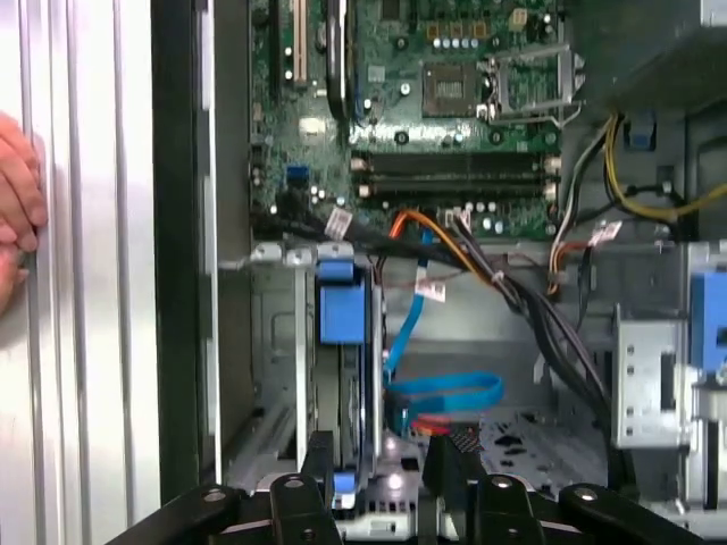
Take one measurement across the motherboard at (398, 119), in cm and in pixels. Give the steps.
Real size ≈ 23.6 cm
Edge pixels: (252, 119), (558, 119)
Size in pixels = 558 - 252 = 306 px
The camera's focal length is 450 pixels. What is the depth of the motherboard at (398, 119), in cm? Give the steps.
Depth = focal length · real size / size in pixels = 450 · 23.6 / 306 = 34.7 cm
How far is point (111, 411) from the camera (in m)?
0.386
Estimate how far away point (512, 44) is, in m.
0.355
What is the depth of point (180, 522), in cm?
9.5
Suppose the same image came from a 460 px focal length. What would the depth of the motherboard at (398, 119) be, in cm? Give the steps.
Depth = focal length · real size / size in pixels = 460 · 23.6 / 306 = 35.5 cm
